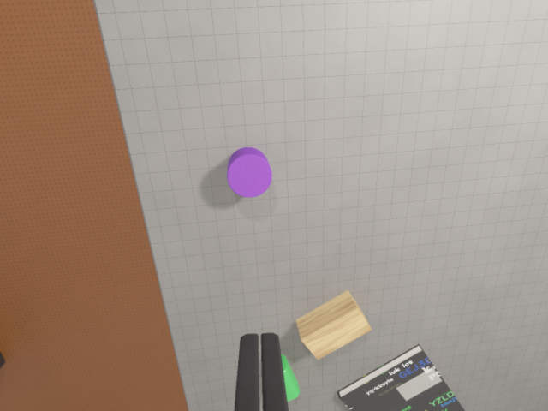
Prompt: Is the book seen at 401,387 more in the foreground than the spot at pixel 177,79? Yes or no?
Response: no

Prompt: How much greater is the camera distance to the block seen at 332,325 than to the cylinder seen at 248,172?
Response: About 7.4cm further away.

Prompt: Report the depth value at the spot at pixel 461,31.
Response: 27.6cm from the camera.

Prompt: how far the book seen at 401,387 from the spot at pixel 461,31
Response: About 41.7cm, straight-line.

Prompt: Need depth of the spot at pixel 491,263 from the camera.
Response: Close to 37.8cm.

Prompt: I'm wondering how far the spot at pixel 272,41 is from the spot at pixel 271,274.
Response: 22.3cm or so.

